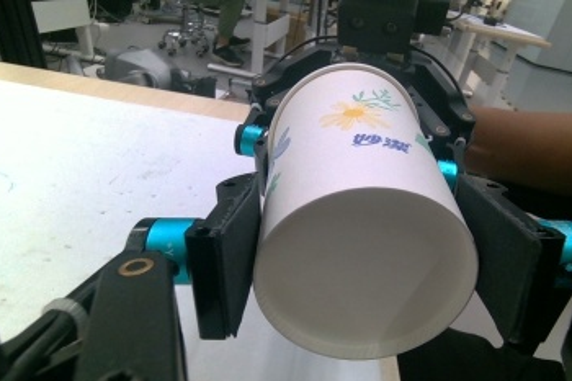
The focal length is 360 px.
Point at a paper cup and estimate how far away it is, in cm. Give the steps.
Location: (365, 273)
Edge pixels: (257, 256), (441, 175)
Size in the image = √((441 − 257)² + (256 − 175)²) = 201 px
Actual size ≈ 4.9 cm
Distance = focal length × actual size ÷ size in the image = 360 × 4.9 ÷ 201 = 8.8 cm
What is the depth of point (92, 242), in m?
0.260
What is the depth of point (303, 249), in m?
0.081
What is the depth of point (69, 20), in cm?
203.2
